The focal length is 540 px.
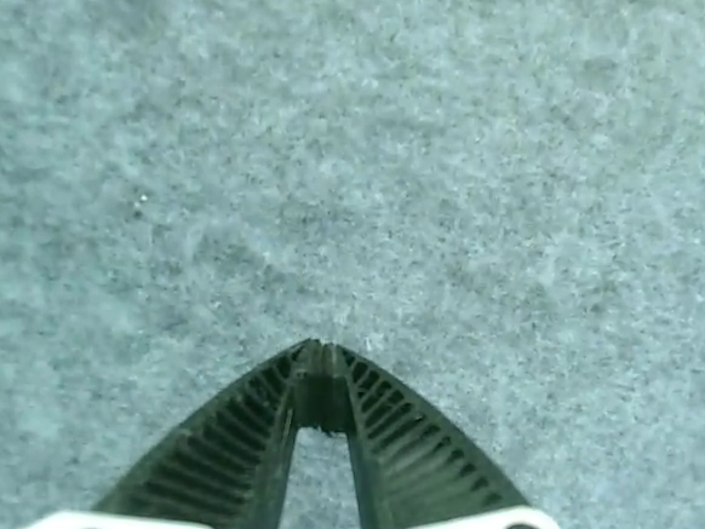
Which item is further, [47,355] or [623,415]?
[623,415]

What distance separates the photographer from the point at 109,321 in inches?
5.14

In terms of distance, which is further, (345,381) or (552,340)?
(552,340)

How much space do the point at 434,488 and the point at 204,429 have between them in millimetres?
40

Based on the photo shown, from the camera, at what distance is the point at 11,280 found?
0.417 feet

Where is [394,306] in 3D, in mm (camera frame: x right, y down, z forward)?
(11, 11, 141)

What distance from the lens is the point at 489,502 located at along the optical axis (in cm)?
8.3

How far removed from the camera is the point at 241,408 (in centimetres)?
10.1

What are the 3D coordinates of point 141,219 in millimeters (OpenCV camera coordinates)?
(-51, -11, 133)

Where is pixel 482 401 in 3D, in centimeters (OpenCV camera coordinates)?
(3.4, 3.6, 14.4)

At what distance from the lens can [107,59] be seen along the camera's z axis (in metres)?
0.134

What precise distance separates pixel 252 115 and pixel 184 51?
0.074ft

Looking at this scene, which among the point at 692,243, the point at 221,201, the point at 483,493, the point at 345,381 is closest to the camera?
the point at 483,493

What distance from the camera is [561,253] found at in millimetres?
150

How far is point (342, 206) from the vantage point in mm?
140

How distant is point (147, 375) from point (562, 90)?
134 mm

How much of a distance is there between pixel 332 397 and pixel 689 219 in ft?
0.387

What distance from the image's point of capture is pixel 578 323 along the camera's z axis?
0.149 meters

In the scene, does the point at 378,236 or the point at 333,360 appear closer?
the point at 333,360

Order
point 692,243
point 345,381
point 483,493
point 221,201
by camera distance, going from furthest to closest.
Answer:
1. point 692,243
2. point 221,201
3. point 345,381
4. point 483,493

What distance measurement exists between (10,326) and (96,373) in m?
0.022

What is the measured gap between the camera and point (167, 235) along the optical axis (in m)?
0.134

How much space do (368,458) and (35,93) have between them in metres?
0.113
